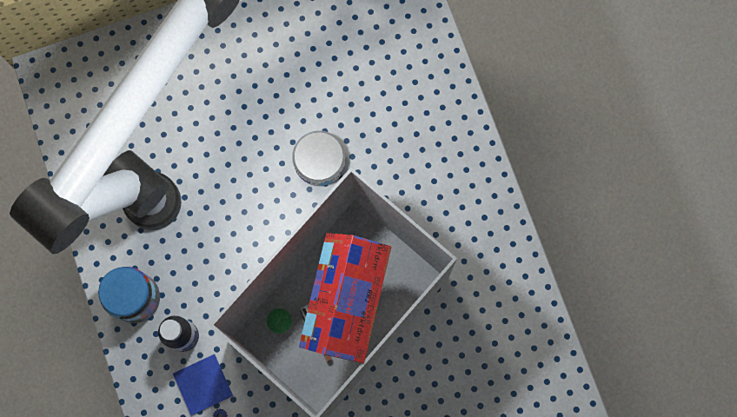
Prompt: How much distance lies between the ball at (279, 321) and the can at (319, 158), point to point (feet)? A rough figure will do. Answer in JSON.
Response: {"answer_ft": 1}

Prompt: How much distance lies between pixel (301, 168) and the box at (345, 297), point to point (feet)? A rough figure will do. Answer in JSON.
Response: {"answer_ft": 1}

Prompt: How much distance lies between the bottle at (178, 334) and pixel (425, 23), point to point (feet)? A rough figure will do. Answer in JSON.
Response: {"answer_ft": 2}

Prompt: How much distance lies between pixel (696, 253) and pixel (374, 89), point to point (feet)? A rough figure will do. Answer in JSON.
Response: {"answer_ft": 3}

Prompt: How much distance lies between pixel (673, 175) and pixel (703, 304), point to point (feet)? A rough figure will do. Answer in JSON.
Response: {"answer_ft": 1}

Prompt: depth from camera for the ball at (279, 321)
(Unit: feet) A rough figure will do. Answer in JSON.
Response: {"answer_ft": 6}

Prompt: Which is at less depth: the can at (319, 158) or the box at (345, 297)? Answer in JSON.
Response: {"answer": "box"}

